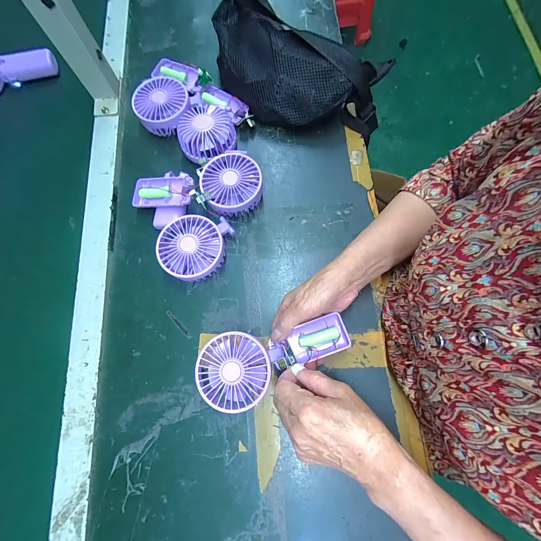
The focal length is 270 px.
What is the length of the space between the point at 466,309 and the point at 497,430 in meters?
0.087

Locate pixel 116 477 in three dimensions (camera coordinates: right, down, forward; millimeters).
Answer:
(-184, 247, 323)

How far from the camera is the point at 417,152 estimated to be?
4.599ft

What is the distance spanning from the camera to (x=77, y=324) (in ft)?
1.194

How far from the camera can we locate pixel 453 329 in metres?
0.229

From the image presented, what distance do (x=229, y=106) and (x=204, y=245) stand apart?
252 mm

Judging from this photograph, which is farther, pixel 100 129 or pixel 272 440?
pixel 100 129

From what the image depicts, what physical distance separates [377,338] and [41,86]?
2.449ft

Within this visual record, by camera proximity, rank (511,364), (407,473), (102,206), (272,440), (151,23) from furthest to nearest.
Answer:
(151,23) > (102,206) > (272,440) > (407,473) > (511,364)

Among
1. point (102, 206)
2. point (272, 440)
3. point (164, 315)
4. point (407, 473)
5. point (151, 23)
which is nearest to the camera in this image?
point (407, 473)

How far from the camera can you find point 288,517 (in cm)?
30.6

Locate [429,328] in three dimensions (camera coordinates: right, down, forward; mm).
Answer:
(148, 54, 252)

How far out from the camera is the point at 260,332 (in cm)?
36.1

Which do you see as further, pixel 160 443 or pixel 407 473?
pixel 160 443

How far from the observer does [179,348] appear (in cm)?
36.2

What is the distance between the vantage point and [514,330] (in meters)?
0.188

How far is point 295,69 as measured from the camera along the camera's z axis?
388 mm

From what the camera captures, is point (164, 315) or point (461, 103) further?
point (461, 103)

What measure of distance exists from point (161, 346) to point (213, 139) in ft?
1.006

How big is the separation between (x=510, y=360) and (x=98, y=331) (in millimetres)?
437

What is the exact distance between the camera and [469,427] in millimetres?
209

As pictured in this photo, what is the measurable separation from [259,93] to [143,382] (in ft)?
1.464

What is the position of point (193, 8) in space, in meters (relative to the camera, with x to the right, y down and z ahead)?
(-0.149, -0.504, 0.521)
